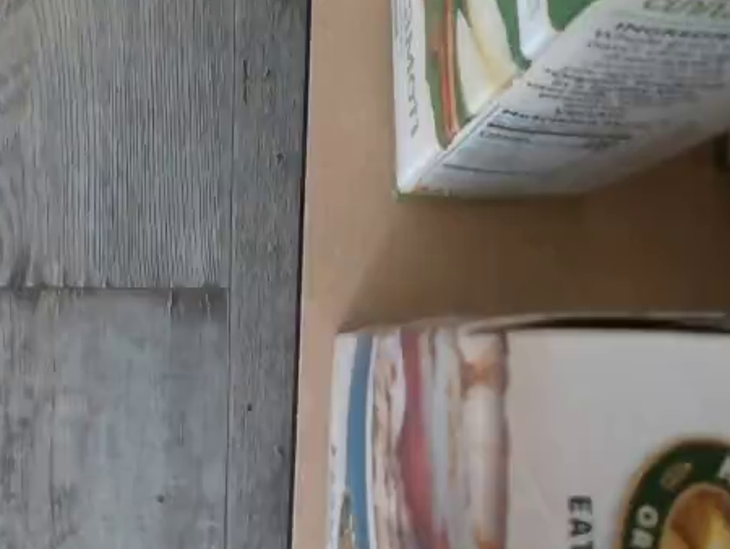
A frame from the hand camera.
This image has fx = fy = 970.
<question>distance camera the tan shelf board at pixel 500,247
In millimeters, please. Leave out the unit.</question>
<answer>318</answer>
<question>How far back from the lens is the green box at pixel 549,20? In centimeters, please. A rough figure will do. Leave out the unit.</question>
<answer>15</answer>
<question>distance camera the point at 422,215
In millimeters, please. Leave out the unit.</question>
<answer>317</answer>
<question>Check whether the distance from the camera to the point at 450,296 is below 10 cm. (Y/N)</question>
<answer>N</answer>
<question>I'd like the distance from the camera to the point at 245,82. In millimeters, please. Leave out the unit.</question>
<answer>398</answer>
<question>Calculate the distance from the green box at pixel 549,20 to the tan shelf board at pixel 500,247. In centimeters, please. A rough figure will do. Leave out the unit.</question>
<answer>17</answer>
